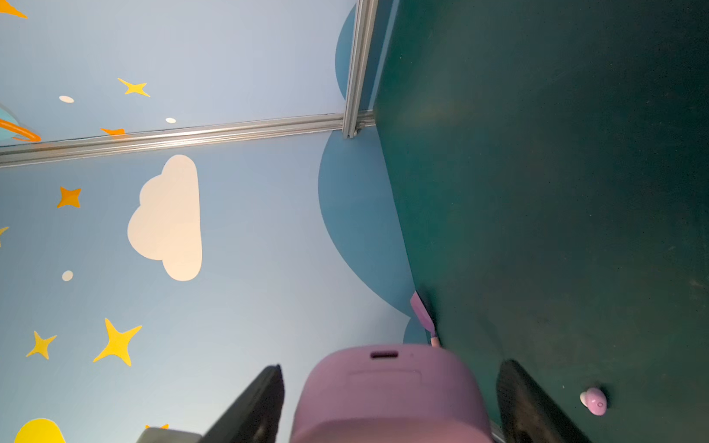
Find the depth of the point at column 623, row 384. approx. 0.232 metres
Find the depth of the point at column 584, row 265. approx. 0.248 metres
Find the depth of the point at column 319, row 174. approx. 0.845 metres
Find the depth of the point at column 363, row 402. approx. 0.072 metres
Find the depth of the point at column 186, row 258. approx. 0.750 metres
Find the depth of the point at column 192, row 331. approx. 0.717 metres
